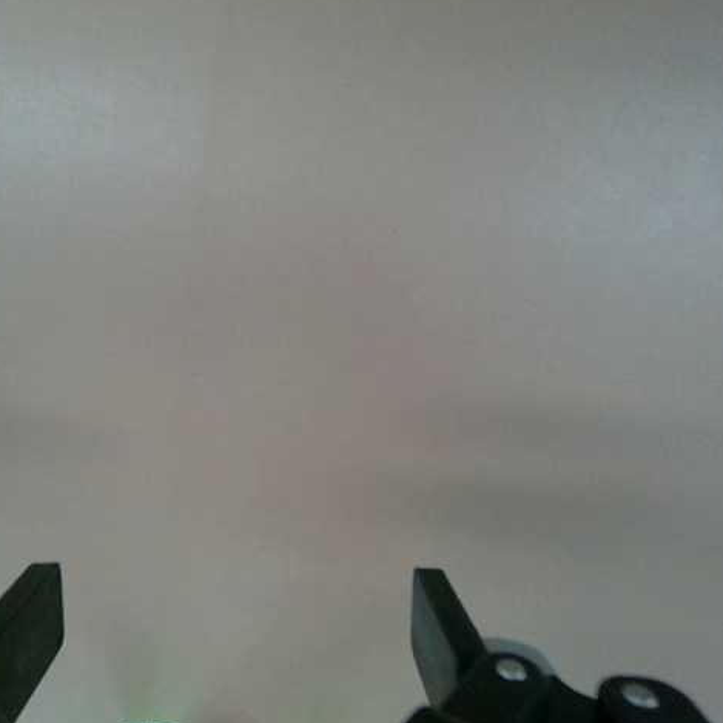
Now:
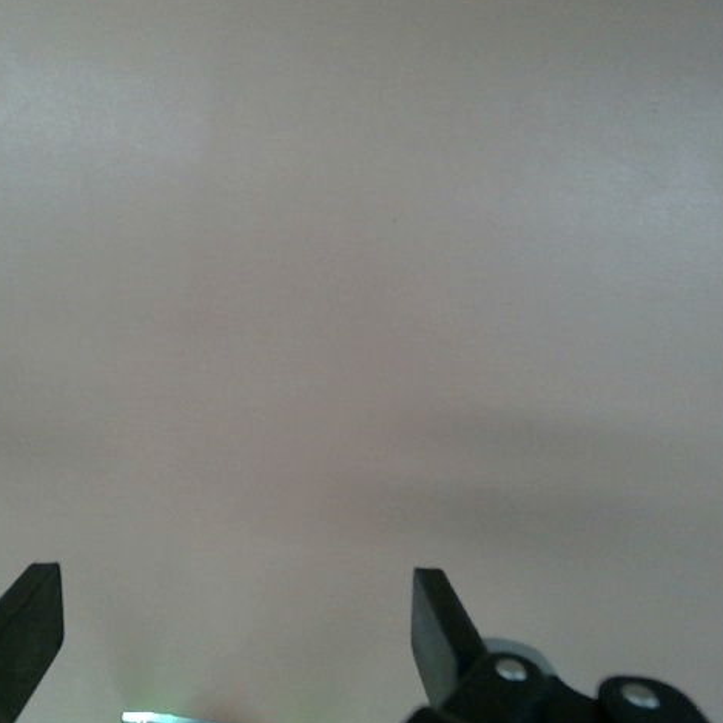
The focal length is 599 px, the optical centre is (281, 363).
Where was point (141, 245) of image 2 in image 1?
[137, 259]
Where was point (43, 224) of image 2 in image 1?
[39, 238]
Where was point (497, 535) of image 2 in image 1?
[499, 550]
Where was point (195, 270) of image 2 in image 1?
[191, 284]
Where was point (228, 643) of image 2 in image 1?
[229, 657]
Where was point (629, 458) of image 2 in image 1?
[634, 472]
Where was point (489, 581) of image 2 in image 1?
[491, 596]
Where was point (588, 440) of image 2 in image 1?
[592, 453]
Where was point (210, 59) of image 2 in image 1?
[205, 70]
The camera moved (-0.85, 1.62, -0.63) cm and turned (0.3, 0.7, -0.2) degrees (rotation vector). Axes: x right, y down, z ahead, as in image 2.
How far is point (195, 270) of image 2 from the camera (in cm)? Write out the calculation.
In image 1: (191, 284)
Lens distortion: small
With the camera's turn undone = (191, 284) rotated by (-0.3, -0.7, 0.2) degrees = (184, 287)
Disparity in y = 287 - 270 = 17 px
Pixels from centre = 287 - 363 = -76 px
Depth = (focal length * move down - pixels from centre * move ahead) / disparity = (599 * 1.62 - (-76) * (-0.63)) / 17 = (970.38 - 47.88) / 17 = 922.5 / 17 = 54.3 cm
